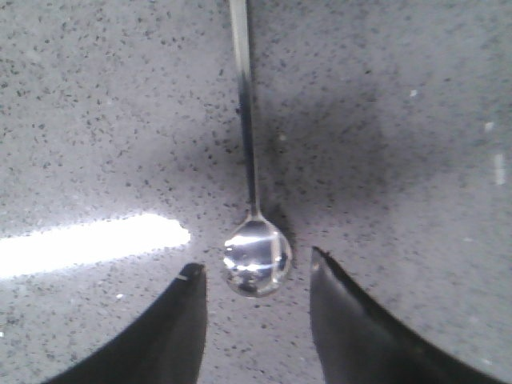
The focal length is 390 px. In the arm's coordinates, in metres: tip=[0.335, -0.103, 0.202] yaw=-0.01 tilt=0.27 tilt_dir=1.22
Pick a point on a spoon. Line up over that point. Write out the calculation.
Spoon: at (258, 251)
Where the gripper would land: (245, 224)
Offset right in the image ≈ 0.006 m
Offset up in the image ≈ -0.015 m
Image right, in the arm's axes = (cos(yaw), sin(yaw)) = (cos(-0.01), sin(-0.01)) = (1.000, -0.010)
Image up, in the arm's axes = (-sin(yaw), cos(yaw)) = (0.010, 1.000)
Move = offset right * image right + offset up * image up = 0.006 * (1.000, -0.010) + (-0.015) * (0.010, 1.000) = (0.006, -0.015) m
Goal = tip + move = (0.335, -0.103) + (0.006, -0.015) = (0.341, -0.118) m
Distance to move = sqrt(0.006^2 + (-0.015)^2) = 0.016 m
Lined up to begin with (within 0.02 m)? 0.016 < 0.02, so yes
